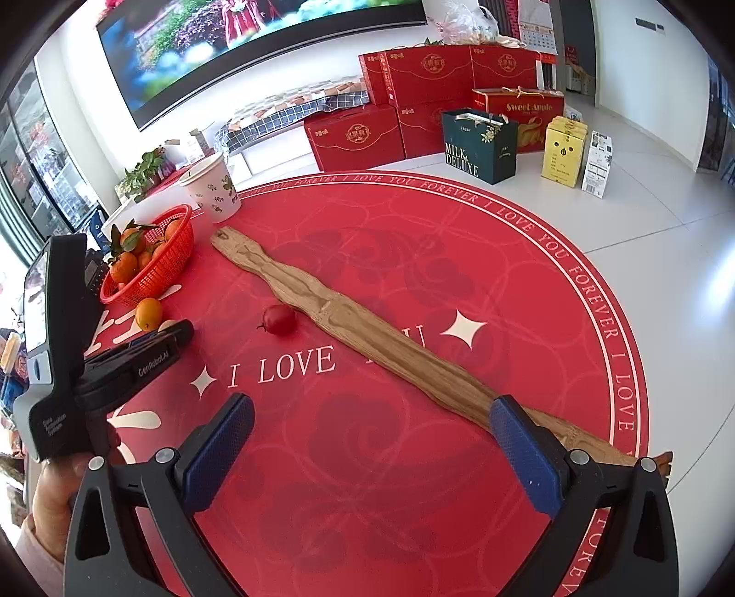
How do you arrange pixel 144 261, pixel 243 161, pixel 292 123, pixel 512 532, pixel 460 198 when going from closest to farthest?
pixel 512 532, pixel 460 198, pixel 144 261, pixel 292 123, pixel 243 161

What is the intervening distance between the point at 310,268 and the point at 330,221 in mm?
66

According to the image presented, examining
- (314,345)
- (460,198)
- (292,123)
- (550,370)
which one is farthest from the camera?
(292,123)

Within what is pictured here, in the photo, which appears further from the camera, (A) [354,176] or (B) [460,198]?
(A) [354,176]

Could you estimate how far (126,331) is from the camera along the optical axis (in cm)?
25.6

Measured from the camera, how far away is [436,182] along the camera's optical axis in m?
0.272

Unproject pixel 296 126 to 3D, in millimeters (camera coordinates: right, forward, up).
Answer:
(-374, 1176, 950)

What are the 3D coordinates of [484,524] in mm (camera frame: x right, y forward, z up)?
(55, 100, -100)

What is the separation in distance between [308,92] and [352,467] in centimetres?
160.9

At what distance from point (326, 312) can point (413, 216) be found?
0.123m

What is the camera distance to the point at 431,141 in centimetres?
111.9

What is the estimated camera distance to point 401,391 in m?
0.152

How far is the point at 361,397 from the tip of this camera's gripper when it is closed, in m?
0.029

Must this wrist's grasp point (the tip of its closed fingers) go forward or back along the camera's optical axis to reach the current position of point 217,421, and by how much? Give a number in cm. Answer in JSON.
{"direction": "back", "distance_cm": 4.7}

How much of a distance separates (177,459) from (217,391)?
0.127 metres

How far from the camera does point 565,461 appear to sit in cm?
6.0

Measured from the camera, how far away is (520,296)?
0.170 metres

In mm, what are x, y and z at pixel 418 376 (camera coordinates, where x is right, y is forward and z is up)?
(25, 147, -33)

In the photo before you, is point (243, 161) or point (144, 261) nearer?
point (144, 261)

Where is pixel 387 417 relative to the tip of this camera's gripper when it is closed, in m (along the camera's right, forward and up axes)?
(0.008, 0.016, -0.019)

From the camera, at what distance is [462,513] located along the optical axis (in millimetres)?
106

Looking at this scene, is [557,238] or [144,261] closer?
[557,238]

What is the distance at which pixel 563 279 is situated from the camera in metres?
0.169

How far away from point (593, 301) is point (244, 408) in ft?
0.713

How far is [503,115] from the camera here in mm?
837

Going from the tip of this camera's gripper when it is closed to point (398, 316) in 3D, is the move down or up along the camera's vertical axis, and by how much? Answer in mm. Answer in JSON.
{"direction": "up", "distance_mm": 35}

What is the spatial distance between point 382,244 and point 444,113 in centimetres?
105.9
